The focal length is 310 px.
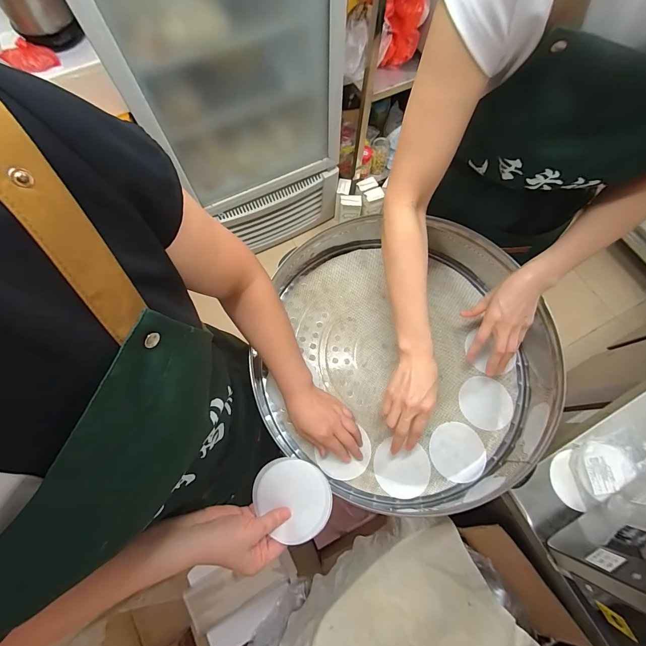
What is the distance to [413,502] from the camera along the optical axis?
51.6 centimetres

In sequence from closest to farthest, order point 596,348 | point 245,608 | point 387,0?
1. point 245,608
2. point 387,0
3. point 596,348

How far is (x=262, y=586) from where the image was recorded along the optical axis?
0.93 m

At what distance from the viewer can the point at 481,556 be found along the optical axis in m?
0.68

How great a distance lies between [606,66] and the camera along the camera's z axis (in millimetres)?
301

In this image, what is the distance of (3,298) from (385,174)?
5.737ft

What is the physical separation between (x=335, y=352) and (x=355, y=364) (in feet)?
0.15

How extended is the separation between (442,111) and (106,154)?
34.4 cm

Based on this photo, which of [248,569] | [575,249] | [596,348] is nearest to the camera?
[248,569]

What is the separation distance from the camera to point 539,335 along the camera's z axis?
0.64 m

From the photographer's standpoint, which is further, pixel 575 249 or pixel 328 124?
pixel 328 124

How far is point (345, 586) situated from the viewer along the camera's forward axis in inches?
27.58

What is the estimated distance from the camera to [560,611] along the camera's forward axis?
23.07 inches

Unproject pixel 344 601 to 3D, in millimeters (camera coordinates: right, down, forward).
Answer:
(48, 608, 683)

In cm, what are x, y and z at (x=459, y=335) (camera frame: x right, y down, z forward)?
(27.1, 2.5, 62.2)

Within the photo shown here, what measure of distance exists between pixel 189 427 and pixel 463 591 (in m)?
0.72

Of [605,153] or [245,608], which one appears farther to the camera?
[245,608]

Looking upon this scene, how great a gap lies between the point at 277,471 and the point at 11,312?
1.122 ft

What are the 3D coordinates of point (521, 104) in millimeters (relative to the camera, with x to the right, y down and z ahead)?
(227, -250, 358)

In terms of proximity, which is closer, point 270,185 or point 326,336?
point 326,336

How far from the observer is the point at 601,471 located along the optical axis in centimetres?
53.5

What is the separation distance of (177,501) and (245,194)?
121.1cm

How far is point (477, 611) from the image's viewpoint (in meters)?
0.61
